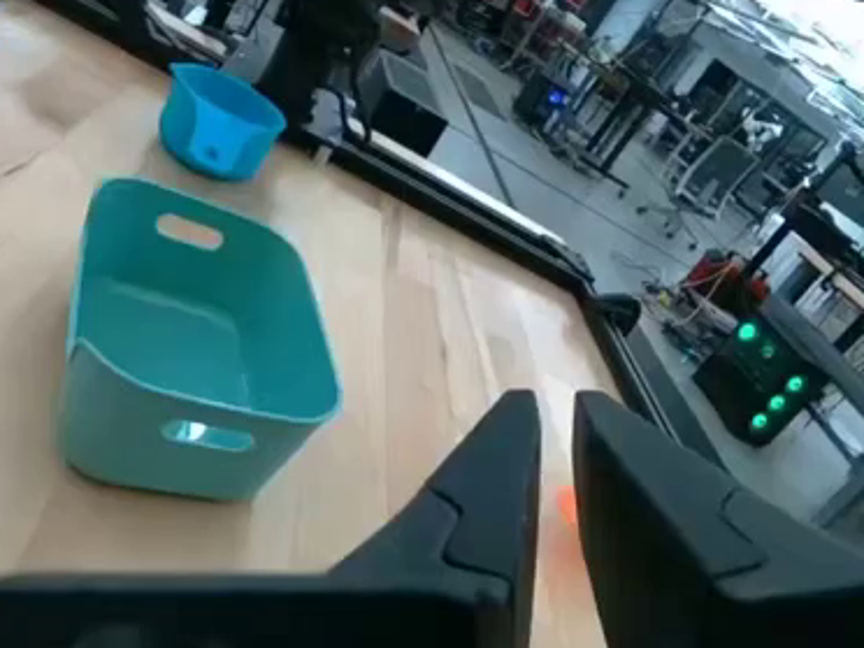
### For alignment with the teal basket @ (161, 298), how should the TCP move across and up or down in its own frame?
left: 17.6 centimeters; down: 7.8 centimeters

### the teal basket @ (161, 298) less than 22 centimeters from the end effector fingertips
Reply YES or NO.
NO

